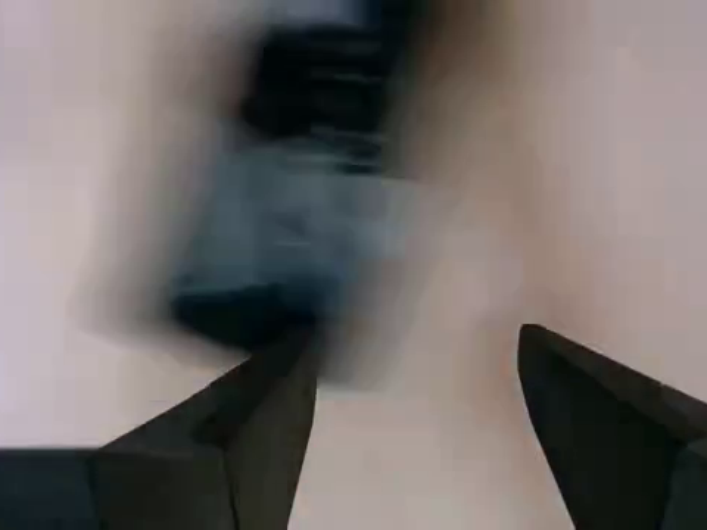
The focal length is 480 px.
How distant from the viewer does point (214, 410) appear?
6.5cm

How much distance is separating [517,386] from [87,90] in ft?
0.59

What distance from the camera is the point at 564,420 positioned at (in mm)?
84

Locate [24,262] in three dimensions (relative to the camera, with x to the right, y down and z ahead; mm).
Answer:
(-116, -1, 174)

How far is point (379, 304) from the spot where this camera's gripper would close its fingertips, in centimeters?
4.0

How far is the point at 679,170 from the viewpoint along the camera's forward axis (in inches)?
5.58

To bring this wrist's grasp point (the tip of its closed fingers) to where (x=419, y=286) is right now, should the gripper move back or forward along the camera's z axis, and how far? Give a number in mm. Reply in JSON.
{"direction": "forward", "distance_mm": 39}

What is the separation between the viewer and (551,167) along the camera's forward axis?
14.8 cm

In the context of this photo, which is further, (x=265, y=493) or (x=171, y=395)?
(x=171, y=395)

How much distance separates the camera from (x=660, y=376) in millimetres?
138

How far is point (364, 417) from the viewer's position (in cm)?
14.7

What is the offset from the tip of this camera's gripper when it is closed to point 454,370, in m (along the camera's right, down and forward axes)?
(0.014, 0.014, 0.038)

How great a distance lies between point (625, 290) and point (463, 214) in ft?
0.18

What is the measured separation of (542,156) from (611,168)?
0.02 m

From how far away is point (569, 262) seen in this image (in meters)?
0.14

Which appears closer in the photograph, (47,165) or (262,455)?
(262,455)

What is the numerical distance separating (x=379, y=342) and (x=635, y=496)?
89 millimetres

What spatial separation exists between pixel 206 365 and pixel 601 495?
0.403 ft

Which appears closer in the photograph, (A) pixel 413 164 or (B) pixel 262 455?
(B) pixel 262 455

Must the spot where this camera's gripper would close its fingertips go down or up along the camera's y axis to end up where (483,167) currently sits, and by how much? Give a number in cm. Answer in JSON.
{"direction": "up", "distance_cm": 5.0}

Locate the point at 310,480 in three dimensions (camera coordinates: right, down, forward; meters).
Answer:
(-0.013, 0.066, 0.146)

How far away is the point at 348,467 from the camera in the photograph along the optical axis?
0.482 ft

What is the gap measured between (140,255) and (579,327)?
0.478 feet

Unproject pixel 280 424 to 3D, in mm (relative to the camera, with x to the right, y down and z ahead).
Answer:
(-11, 25, 75)

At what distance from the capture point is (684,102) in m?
0.14
